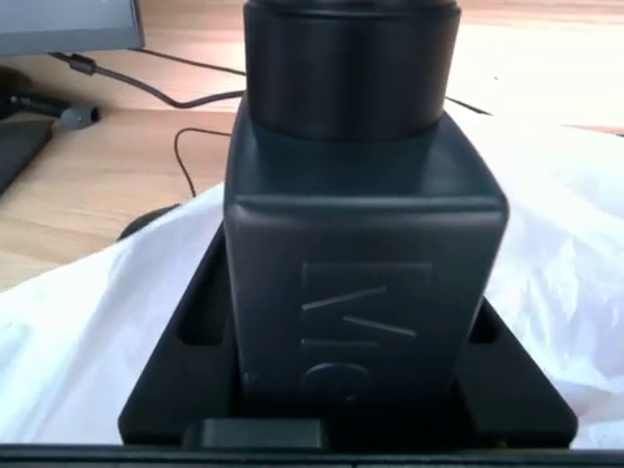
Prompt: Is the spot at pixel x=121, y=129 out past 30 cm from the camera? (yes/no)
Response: Yes.

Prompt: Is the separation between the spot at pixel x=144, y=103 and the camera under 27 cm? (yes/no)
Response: No.

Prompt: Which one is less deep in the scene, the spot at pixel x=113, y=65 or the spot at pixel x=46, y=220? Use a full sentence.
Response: In the depth comparison of the spot at pixel x=113, y=65 and the spot at pixel x=46, y=220, the closer one is the spot at pixel x=46, y=220.

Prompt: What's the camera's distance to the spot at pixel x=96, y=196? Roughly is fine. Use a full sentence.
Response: Measured from the camera, the spot at pixel x=96, y=196 is 32 cm away.

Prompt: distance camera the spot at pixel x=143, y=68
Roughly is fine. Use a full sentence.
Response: In camera coordinates, the spot at pixel x=143, y=68 has a depth of 44 cm.

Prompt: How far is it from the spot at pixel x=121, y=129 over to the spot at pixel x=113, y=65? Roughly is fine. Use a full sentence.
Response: A straight line from the spot at pixel x=121, y=129 to the spot at pixel x=113, y=65 would be 8 cm long.

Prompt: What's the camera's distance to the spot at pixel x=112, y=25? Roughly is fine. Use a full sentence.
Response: Judging by eye, the spot at pixel x=112, y=25 is 31 cm from the camera.

